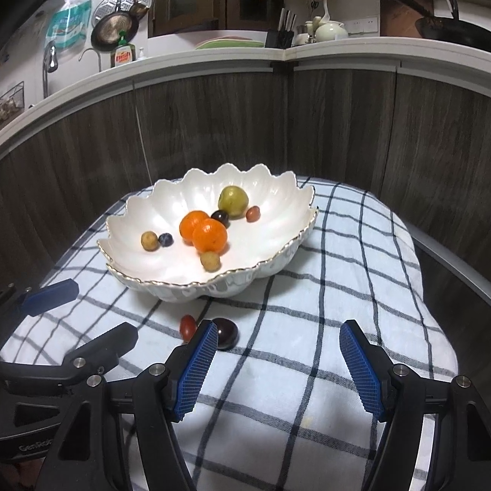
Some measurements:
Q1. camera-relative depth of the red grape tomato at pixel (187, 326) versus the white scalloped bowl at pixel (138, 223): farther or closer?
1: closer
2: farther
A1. 1

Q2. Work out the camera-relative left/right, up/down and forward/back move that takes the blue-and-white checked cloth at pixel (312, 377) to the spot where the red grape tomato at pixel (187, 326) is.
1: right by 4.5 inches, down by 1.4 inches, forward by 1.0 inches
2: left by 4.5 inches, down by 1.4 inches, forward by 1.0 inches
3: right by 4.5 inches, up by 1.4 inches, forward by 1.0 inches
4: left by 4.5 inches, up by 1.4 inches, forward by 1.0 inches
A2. 4

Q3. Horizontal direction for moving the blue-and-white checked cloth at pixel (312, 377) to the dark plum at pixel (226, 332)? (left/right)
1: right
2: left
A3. 2

